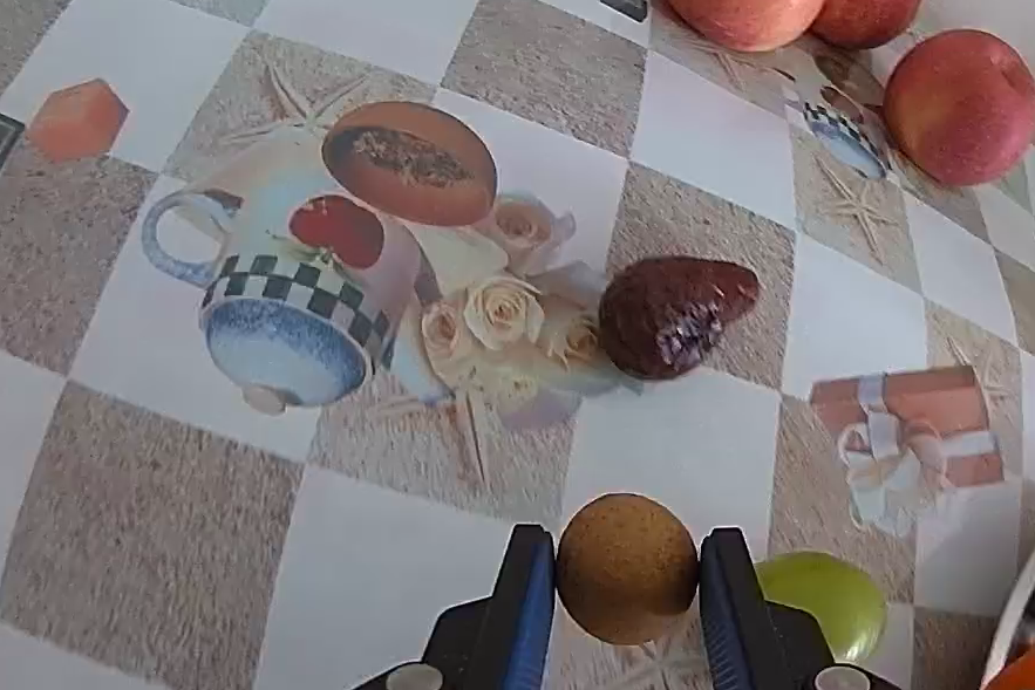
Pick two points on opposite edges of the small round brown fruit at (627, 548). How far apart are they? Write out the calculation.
Real span ~ 2.7 cm
Edges: (627, 493), (627, 646)
Apparent span = 646 - 493 = 153 px
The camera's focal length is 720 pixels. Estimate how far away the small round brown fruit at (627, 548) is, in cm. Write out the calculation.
Depth = focal length * real span / apparent span = 720 * 2.7 / 153 = 12.7 cm
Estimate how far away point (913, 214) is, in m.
0.30
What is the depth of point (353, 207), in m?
0.19
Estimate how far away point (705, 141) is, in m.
0.25
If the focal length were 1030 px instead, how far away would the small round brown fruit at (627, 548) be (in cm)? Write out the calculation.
Depth = focal length * real span / apparent span = 1030 * 2.7 / 153 = 18.2 cm
